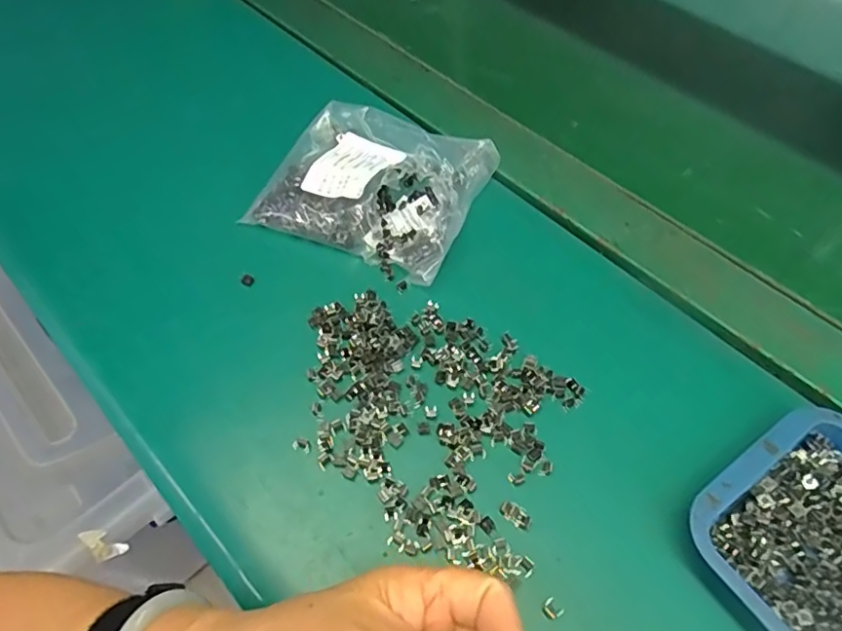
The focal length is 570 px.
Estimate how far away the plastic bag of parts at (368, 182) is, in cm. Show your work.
Edges: (239, 220), (498, 154)
Real span ~ 18.8 cm
Span in the image = sqrt((498 - 239)**2 + (220 - 154)**2) = 267 px
Distance from the camera = focal length * real span / span in the image = 570 * 18.8 / 267 = 40.1 cm
